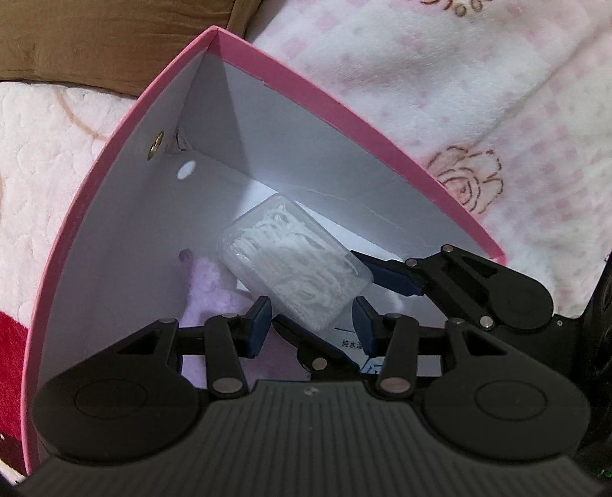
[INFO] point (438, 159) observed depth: 18.8 cm
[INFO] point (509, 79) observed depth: 13.2 cm
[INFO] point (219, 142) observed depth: 17.8 cm
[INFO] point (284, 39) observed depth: 15.5 cm
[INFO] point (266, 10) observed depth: 15.3 cm
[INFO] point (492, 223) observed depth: 23.7 cm
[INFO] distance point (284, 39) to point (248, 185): 11.3 cm
